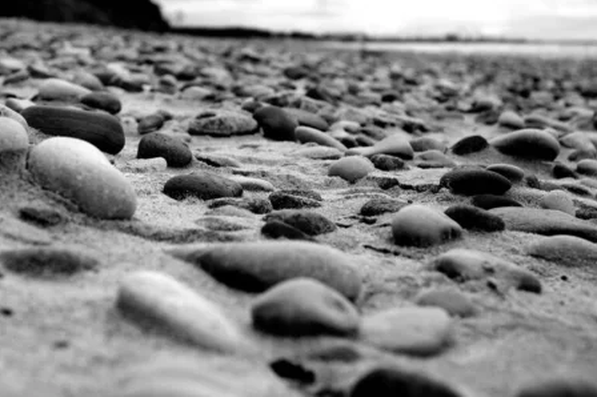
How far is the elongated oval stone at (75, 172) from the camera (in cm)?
45.6
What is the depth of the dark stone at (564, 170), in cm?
78.3
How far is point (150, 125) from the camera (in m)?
0.891
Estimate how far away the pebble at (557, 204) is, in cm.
60.1
